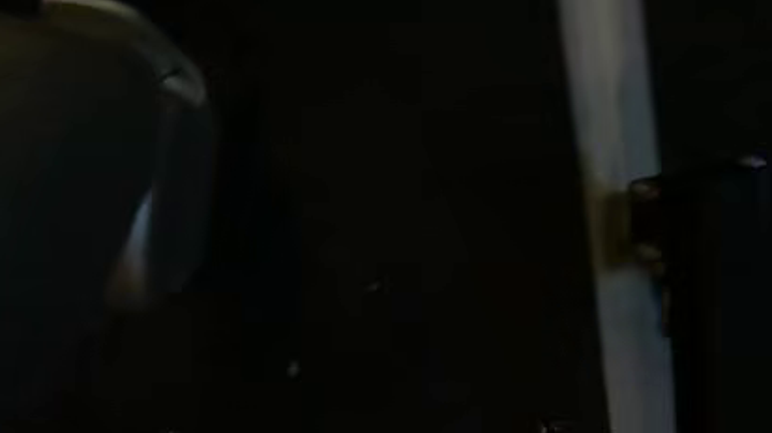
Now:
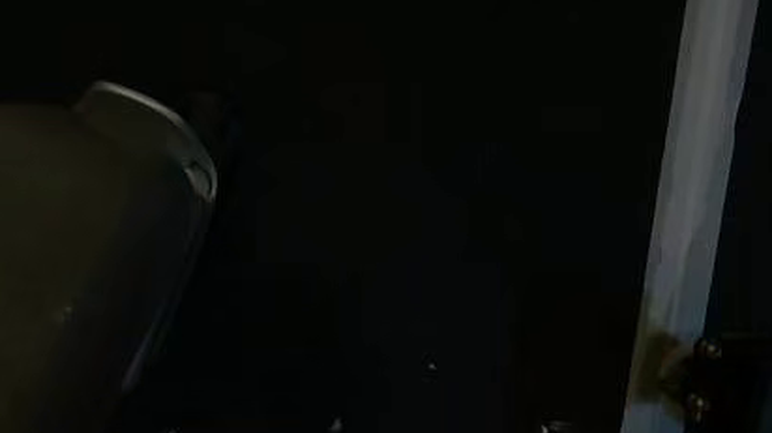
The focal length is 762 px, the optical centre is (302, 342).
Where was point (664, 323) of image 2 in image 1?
[613, 180]
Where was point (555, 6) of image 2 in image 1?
out of view
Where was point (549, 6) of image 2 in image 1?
out of view
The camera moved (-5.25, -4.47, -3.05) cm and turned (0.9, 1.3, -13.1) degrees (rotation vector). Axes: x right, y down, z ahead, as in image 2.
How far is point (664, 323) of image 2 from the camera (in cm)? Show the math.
Same point in image 1: (613, 180)
Lens distortion: small
With the camera's turn undone = (613, 180) rotated by (-0.9, -1.3, 13.1) degrees = (619, 266)
Shift in y = 266 - 323 = -57 px
Pixels from centre = 266 - 342 = -76 px
Depth = (focal length · move down - pixels from centre · move ahead) / shift = (762 · (-4.47) - (-76) · (-3.05)) / (-57) = (-3406.14 - 231.8) / (-57) = -3637.94 / (-57) = 63.8 cm
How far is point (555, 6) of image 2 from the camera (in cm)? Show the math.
Same point in image 1: out of view, so can't triangulate
Estimated depth ≈ 57.7 cm
